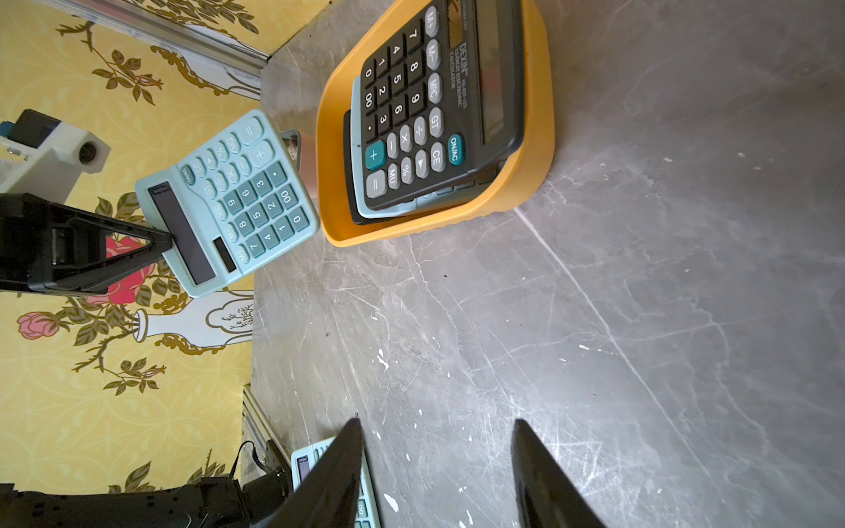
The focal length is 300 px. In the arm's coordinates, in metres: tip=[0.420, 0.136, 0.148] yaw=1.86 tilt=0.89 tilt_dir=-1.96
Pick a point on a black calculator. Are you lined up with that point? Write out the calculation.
Black calculator: pixel (444, 75)
Spot straight below the gripper: (584, 354)
Offset right in the image ~ -0.059 m
Offset up in the image ~ 0.171 m
Image right, in the arm's axes = (cos(yaw), sin(yaw)) = (cos(1.86), sin(1.86)) = (-0.285, 0.958)
Image up, in the arm's axes = (-sin(yaw), cos(yaw)) = (-0.958, -0.285)
Move = offset right * image right + offset up * image up = -0.059 * (-0.285, 0.958) + 0.171 * (-0.958, -0.285) = (-0.147, -0.105) m
Target = tip + move = (0.420, 0.136) + (-0.147, -0.105) = (0.273, 0.031) m
Distance to move = sqrt((-0.147)**2 + (-0.105)**2) = 0.181 m
Lined up (within 0.02 m)? 0.181 >= 0.02, so no
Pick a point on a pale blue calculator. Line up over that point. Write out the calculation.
Pale blue calculator: pixel (230, 200)
Spot straight below the gripper: (584, 354)
Offset right in the image ~ -0.274 m
Offset up in the image ~ 0.118 m
Image right, in the arm's axes = (cos(yaw), sin(yaw)) = (cos(1.86), sin(1.86)) = (-0.285, 0.958)
Image up, in the arm's axes = (-sin(yaw), cos(yaw)) = (-0.958, -0.285)
Move = offset right * image right + offset up * image up = -0.274 * (-0.285, 0.958) + 0.118 * (-0.958, -0.285) = (-0.035, -0.296) m
Target = tip + move = (0.420, 0.136) + (-0.035, -0.296) = (0.385, -0.160) m
Distance to move = sqrt((-0.035)**2 + (-0.296)**2) = 0.298 m
Already lined up (within 0.02 m)? 0.298 >= 0.02, so no
